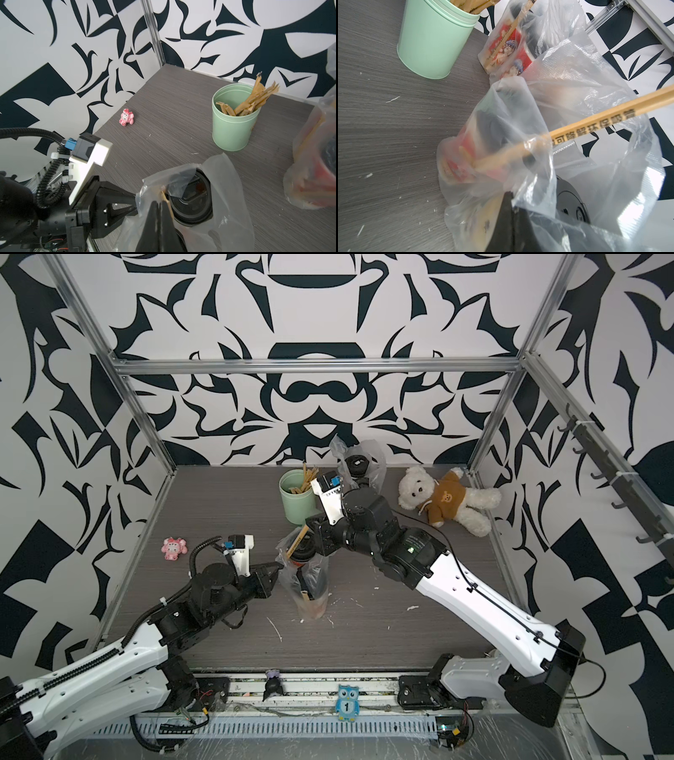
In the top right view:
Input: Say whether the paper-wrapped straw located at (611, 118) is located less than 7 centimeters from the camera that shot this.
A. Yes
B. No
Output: B. No
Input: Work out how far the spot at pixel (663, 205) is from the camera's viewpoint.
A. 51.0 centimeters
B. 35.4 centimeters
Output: A. 51.0 centimeters
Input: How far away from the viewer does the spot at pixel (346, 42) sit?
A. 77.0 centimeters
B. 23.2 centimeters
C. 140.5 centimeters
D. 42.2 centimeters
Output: B. 23.2 centimeters
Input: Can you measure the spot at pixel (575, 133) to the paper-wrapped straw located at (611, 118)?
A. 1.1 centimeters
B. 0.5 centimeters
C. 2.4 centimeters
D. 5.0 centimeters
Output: C. 2.4 centimeters
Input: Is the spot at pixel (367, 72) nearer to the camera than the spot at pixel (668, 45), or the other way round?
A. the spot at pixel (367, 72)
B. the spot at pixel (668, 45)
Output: A. the spot at pixel (367, 72)
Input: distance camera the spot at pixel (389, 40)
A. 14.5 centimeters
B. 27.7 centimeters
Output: B. 27.7 centimeters
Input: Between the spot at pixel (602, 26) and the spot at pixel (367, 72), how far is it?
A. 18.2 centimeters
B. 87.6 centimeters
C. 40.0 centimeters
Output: B. 87.6 centimeters
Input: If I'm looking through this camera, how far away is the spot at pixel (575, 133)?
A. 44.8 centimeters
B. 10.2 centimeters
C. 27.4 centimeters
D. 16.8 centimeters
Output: B. 10.2 centimeters
